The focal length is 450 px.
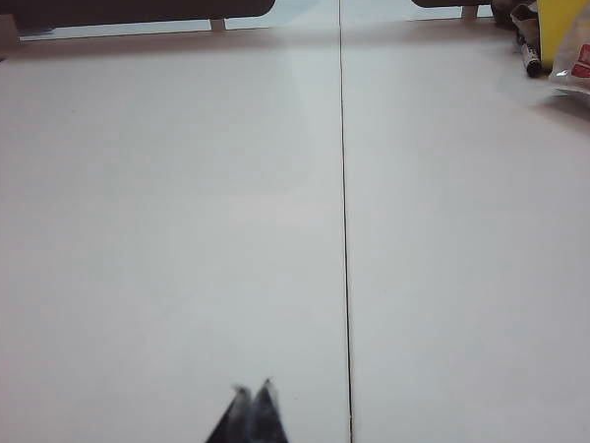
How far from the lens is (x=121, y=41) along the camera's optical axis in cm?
72.6

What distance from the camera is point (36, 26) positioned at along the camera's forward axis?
75.0cm

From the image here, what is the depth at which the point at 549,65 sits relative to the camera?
50.4cm

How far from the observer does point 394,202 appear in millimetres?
340

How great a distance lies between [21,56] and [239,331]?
68.0 centimetres

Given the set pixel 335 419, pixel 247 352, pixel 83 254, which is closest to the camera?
pixel 335 419

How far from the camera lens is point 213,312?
0.870 feet

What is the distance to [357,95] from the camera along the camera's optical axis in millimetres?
501

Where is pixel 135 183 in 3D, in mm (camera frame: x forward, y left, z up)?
(385, 137, 33)

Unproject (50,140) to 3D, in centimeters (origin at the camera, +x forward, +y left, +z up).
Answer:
(46.2, 25.1, 8.3)

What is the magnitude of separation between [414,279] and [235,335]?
4.45 inches

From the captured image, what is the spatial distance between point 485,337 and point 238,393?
0.433 ft

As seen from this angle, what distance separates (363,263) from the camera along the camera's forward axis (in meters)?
0.289

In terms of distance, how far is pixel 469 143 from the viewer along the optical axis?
402mm

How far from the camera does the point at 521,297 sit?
258 millimetres

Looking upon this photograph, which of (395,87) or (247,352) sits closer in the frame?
(247,352)

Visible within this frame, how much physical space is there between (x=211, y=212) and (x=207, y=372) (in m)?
0.142

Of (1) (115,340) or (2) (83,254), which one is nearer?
(1) (115,340)

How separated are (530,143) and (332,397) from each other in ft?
0.990

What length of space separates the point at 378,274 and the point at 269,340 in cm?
8.1

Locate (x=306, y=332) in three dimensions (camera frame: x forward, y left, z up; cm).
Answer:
(24.9, -0.6, -6.2)

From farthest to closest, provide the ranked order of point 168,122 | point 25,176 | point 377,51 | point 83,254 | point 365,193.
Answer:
point 377,51, point 168,122, point 25,176, point 365,193, point 83,254

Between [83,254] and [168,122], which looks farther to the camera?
[168,122]
